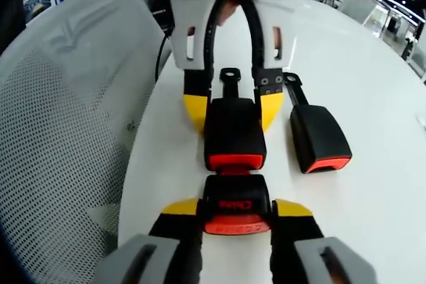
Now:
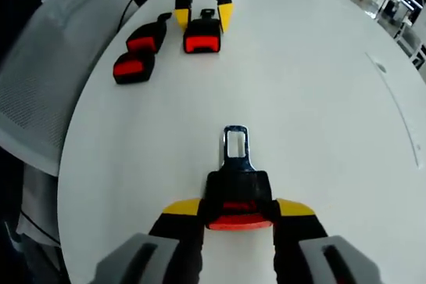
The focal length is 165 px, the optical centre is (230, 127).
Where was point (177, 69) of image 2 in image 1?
hidden
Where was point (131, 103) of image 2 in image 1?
[242, 267]
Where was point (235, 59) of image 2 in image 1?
[353, 177]
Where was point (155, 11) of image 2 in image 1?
hidden
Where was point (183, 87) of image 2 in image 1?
hidden
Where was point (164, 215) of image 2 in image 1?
on the gripper
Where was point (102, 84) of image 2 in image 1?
hidden
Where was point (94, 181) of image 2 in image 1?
out of view
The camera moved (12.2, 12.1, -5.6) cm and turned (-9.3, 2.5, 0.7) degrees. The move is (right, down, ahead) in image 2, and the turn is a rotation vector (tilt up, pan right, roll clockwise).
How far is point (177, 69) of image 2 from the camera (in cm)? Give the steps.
Match in image 1: hidden, so can't triangulate
Depth ≈ 19.4 cm
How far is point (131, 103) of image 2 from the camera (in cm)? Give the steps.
Match in image 1: (242, 267)
Lens distortion: too large to triangulate
Depth ≈ 16.8 cm
